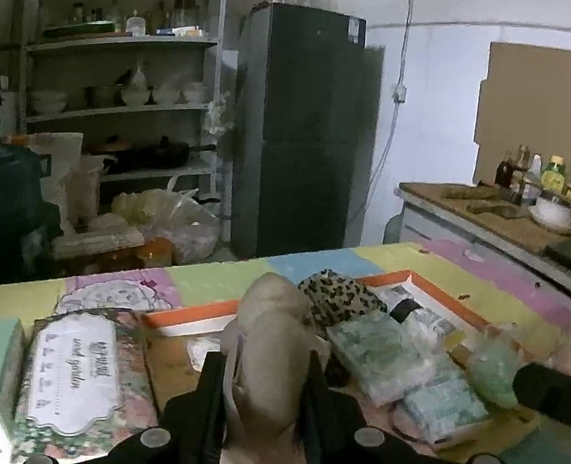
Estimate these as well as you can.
Tell me the distance between the camera and the tray @ (192, 318). No need to be exact. 0.32 m
Please report the distance between the lens and the spot at (283, 224). No need to be exact. 2.14 m
Which is closer: the dark fridge @ (305, 124), the beige plush toy @ (268, 352)? the beige plush toy
ok so the spot at (361, 139) and the floral tin @ (80, 383), which one is further away from the camera in this shot the spot at (361, 139)
